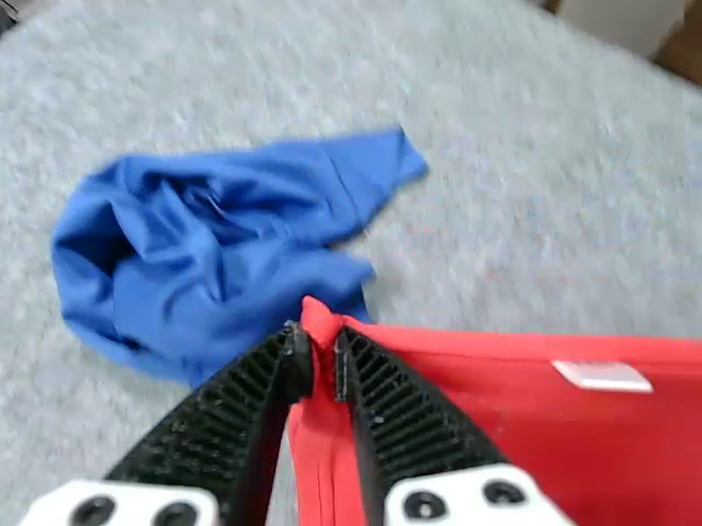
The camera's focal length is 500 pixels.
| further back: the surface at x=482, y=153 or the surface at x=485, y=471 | surface at x=482, y=153 |
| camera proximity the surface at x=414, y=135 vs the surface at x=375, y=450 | surface at x=375, y=450 |
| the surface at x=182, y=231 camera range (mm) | 315 |
